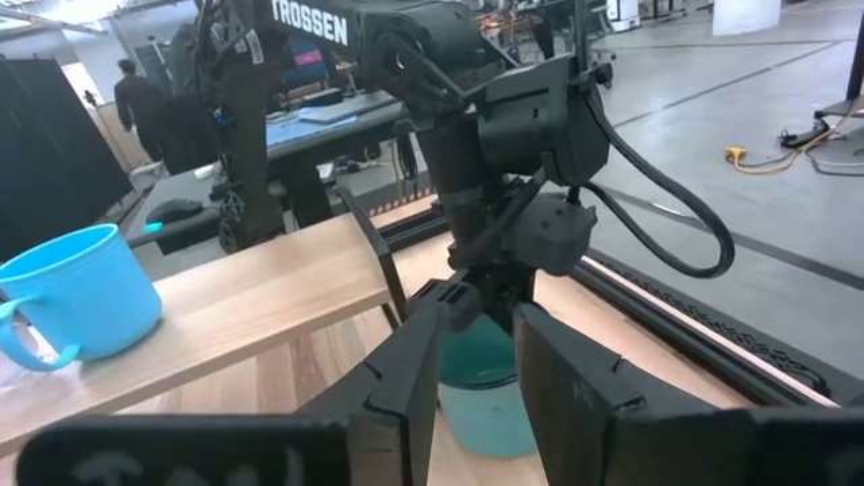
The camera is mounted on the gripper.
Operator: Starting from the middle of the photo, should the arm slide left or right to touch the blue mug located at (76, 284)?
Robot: left
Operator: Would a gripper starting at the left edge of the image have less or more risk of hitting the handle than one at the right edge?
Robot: more
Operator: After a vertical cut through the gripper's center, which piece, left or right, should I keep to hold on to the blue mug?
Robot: left
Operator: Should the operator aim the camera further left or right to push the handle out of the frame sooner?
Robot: right
